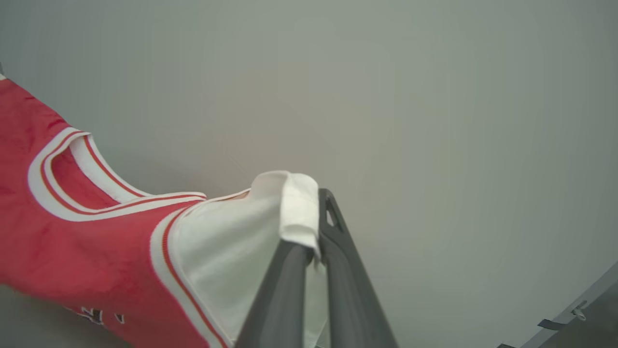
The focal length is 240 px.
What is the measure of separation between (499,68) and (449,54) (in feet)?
0.202

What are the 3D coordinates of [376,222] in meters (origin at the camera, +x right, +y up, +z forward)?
(0.110, -0.079, 0.382)

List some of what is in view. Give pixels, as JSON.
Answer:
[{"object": "garment", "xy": [96, 251]}]

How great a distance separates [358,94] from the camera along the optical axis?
31.2 cm

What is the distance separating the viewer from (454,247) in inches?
14.62

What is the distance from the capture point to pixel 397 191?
0.352 metres

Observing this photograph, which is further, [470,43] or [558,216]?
[558,216]

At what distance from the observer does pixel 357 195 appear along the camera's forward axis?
0.371 metres

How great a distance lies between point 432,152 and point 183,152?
40.0cm

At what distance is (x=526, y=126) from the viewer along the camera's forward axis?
285 mm

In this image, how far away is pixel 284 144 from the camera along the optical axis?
36.7cm

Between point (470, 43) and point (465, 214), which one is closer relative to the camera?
point (470, 43)

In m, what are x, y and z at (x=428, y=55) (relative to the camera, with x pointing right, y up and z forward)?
(0.146, 0.144, 0.287)

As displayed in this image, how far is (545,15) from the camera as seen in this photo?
253mm

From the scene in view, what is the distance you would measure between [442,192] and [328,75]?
229 millimetres

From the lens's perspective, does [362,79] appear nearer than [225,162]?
Yes

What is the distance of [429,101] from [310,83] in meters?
0.156

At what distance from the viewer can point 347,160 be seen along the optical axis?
0.352 m
